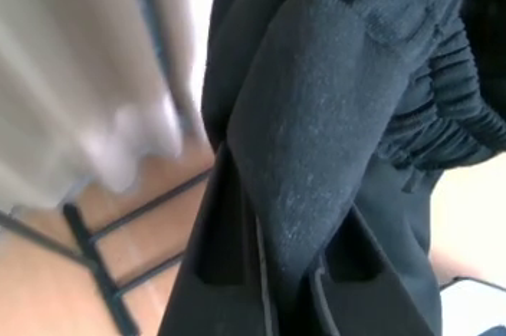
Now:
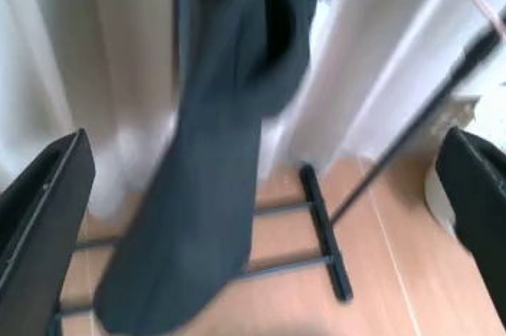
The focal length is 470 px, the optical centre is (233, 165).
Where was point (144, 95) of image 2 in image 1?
[121, 58]
